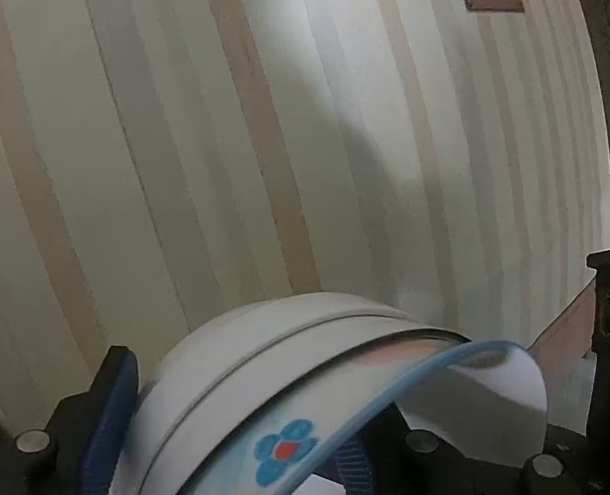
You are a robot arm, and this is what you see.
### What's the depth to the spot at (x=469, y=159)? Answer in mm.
Approximately 226 mm.

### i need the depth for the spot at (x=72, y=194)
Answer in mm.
Approximately 131 mm.

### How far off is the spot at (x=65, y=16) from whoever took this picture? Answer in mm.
Approximately 119 mm.

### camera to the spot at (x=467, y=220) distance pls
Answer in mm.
Approximately 231 mm.

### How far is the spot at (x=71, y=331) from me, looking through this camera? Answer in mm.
Approximately 137 mm.

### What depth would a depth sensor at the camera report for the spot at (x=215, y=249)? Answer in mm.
Approximately 161 mm.

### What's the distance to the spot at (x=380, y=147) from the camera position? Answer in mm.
Approximately 193 mm.

